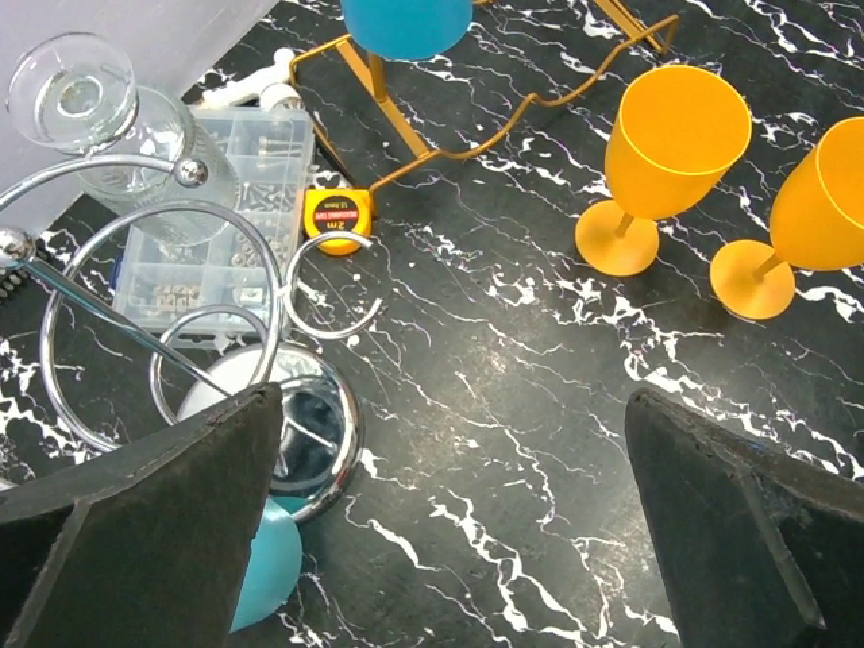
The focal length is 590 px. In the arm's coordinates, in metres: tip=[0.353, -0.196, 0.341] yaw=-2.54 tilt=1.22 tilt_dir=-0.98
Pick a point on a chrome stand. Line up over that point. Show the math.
Chrome stand: at (326, 425)
Spot straight below the gripper: (446, 490)
Error right in the picture: about -0.094 m
Error up in the picture: about 0.048 m
Picture right, in the arm's axes = (cos(yaw), sin(yaw)) = (cos(-2.54), sin(-2.54)) = (-0.824, -0.566)
Picture up, in the arm's axes = (-sin(yaw), cos(yaw)) = (0.566, -0.824)
Move = error right * picture right + error up * picture up = -0.094 * (-0.824, -0.566) + 0.048 * (0.566, -0.824) = (0.105, 0.014) m
Target = tip + move = (0.353, -0.196) + (0.105, 0.014) = (0.458, -0.182) m
Length of the move = sqrt(0.105^2 + 0.014^2) = 0.106 m
Lined up already (within 0.02 m)? 0.106 >= 0.02, so no
